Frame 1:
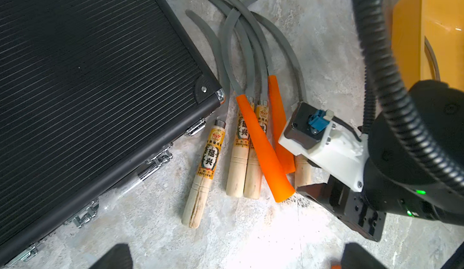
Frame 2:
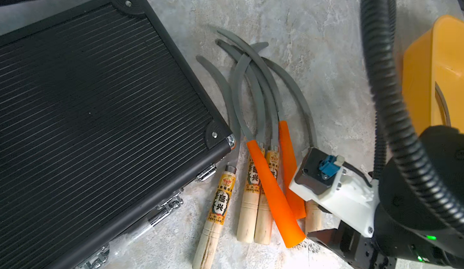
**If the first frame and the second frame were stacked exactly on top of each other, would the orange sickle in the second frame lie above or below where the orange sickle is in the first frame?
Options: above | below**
below

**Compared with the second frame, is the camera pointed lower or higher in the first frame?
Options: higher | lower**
lower

